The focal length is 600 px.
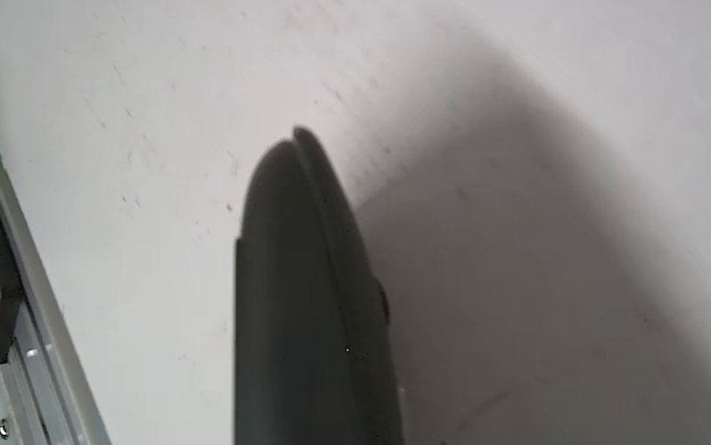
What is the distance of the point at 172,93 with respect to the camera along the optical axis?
172mm

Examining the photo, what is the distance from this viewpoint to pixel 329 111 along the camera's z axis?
12.7cm

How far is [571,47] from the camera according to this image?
9.2 centimetres

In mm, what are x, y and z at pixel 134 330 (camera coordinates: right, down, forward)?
(-75, 34, 194)

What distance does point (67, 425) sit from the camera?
0.803 feet

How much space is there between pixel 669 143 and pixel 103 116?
0.180 meters

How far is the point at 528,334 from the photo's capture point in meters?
0.096

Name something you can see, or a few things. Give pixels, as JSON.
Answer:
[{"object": "black mouse", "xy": [318, 366]}]

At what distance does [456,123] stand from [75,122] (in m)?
0.175

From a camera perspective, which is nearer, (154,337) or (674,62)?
(674,62)

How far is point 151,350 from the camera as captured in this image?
186 millimetres

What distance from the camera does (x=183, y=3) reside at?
0.551 feet

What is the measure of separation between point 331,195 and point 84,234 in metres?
0.175

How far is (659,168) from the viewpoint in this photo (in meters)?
0.083

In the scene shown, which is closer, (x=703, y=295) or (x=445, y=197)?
(x=703, y=295)

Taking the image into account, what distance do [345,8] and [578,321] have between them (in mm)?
72

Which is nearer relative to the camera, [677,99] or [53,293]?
[677,99]

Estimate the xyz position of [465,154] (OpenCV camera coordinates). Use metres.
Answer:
(0.018, -0.010, 0.103)
